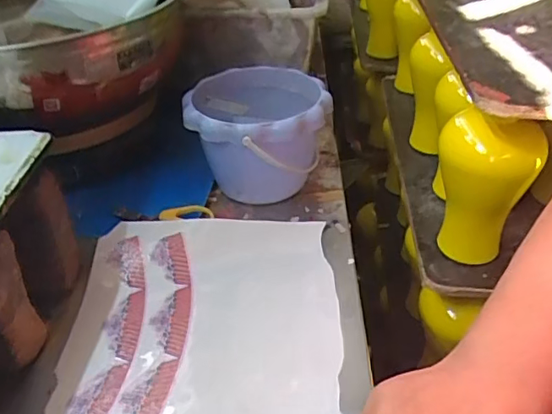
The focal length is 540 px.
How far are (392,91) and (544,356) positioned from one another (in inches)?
31.68

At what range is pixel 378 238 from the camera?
120.2 cm

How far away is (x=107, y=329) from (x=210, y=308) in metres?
0.09

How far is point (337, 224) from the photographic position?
22.79 inches

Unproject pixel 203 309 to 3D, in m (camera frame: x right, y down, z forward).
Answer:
(-0.065, 0.092, 0.482)

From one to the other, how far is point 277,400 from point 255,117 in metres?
0.34

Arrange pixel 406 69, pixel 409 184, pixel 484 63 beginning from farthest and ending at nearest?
pixel 406 69, pixel 409 184, pixel 484 63

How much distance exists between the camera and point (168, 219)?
56.5 centimetres

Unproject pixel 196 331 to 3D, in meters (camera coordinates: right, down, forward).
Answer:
(-0.069, 0.108, 0.463)

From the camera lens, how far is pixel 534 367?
306 millimetres

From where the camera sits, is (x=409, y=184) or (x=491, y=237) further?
(x=409, y=184)

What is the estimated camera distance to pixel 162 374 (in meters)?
0.42

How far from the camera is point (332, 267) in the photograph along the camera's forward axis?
0.52 metres

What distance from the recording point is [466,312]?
66.1 cm

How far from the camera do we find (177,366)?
43.3 centimetres

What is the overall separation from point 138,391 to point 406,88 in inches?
32.59

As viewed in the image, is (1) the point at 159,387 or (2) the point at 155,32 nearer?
(1) the point at 159,387

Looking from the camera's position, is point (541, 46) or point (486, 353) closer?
point (486, 353)

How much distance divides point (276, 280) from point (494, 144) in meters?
0.25

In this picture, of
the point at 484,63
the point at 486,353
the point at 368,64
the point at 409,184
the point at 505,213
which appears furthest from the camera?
the point at 368,64

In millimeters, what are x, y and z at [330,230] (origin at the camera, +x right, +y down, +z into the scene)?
(57, 25, 566)

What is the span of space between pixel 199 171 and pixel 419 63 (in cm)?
36.2

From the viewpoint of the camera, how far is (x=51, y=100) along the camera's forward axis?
50.1cm
